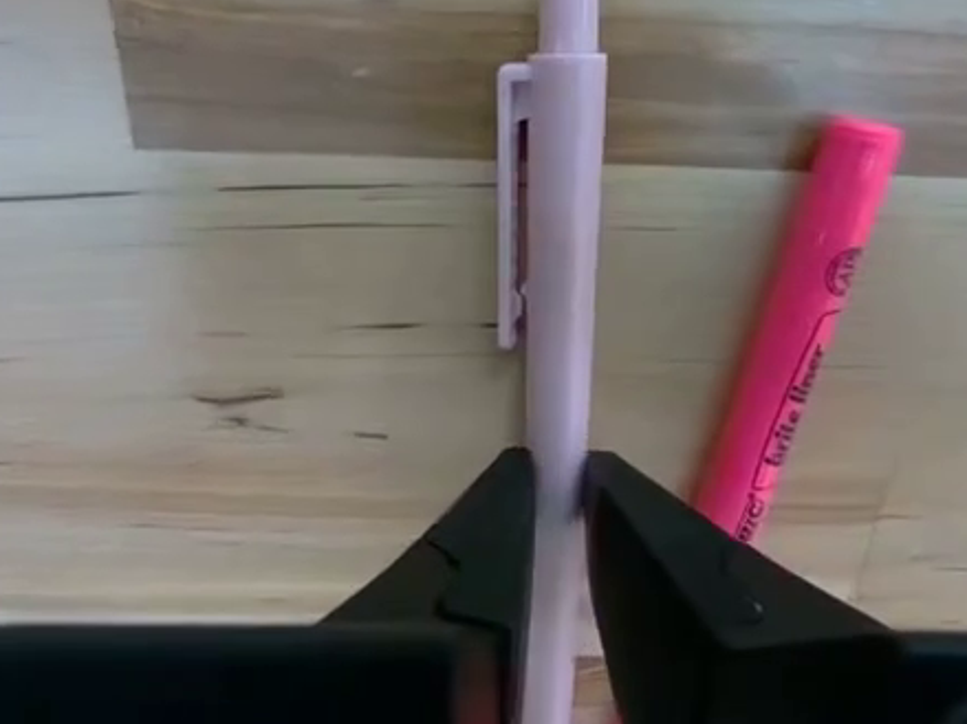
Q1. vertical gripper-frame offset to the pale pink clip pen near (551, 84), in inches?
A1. Up 2.3 inches

